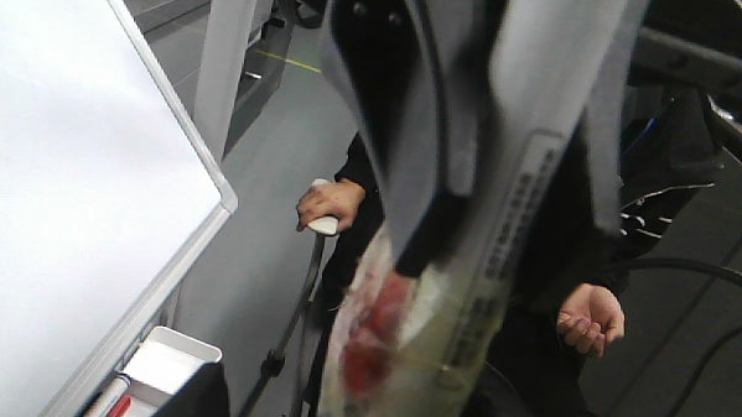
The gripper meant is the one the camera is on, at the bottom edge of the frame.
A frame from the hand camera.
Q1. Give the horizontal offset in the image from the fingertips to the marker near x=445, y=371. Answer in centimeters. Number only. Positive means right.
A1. 1.5

